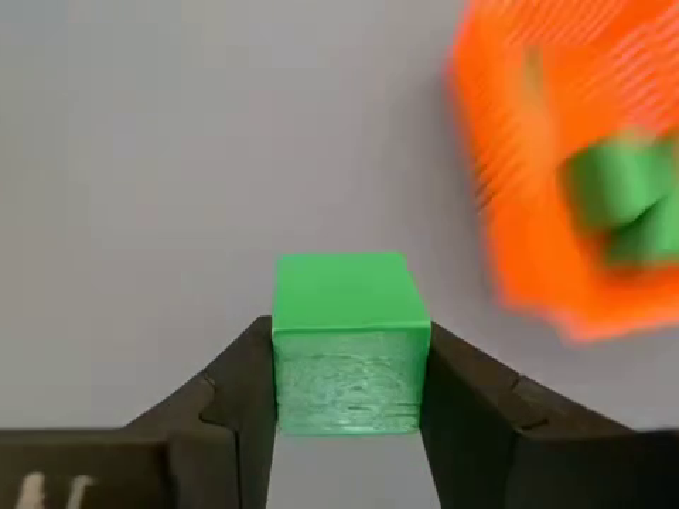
[INFO] the spot at pixel (360, 113) z distance from camera: 218 mm
[INFO] camera-to-spot at pixel (273, 78) distance: 212 mm
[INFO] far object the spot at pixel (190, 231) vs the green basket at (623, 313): not found
[INFO] 3D dist the spot at pixel (379, 378) to the green block at (348, 338): 11 mm
